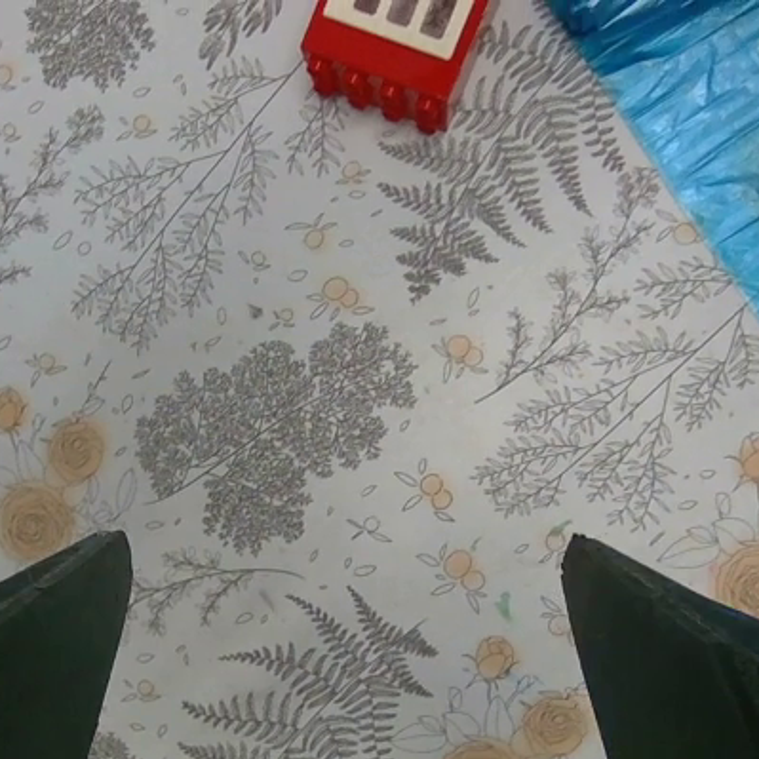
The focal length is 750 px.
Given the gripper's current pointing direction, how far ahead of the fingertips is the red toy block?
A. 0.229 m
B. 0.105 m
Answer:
A
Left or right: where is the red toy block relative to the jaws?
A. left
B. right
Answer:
B
